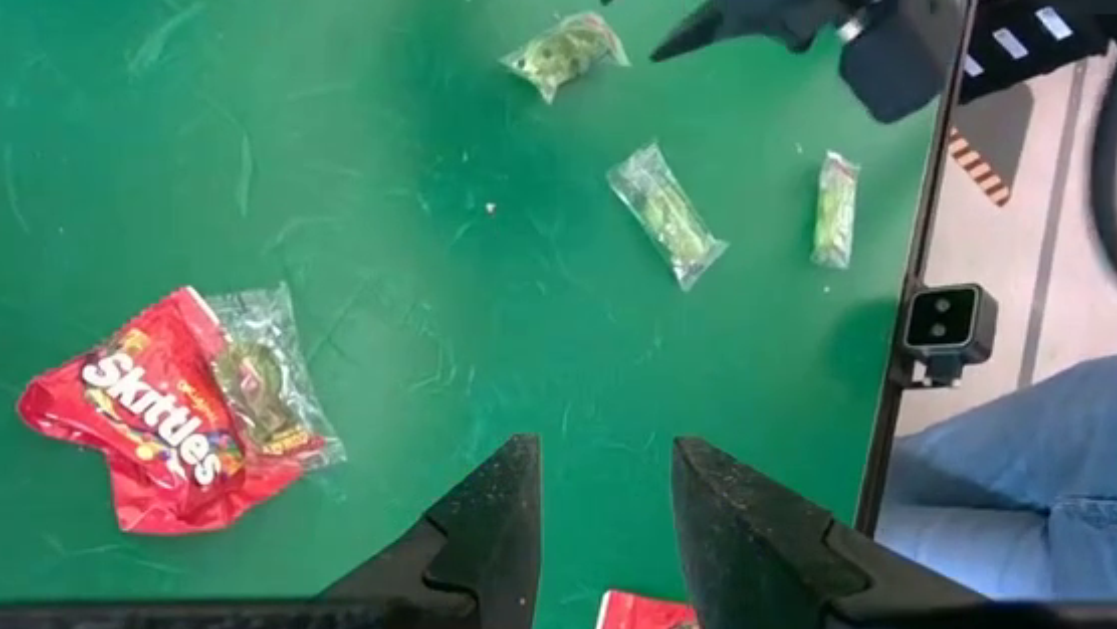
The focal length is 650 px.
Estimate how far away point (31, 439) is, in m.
0.22
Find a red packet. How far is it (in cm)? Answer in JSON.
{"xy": [153, 412], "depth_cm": 22.7}
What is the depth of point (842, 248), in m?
0.41
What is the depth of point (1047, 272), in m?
2.19
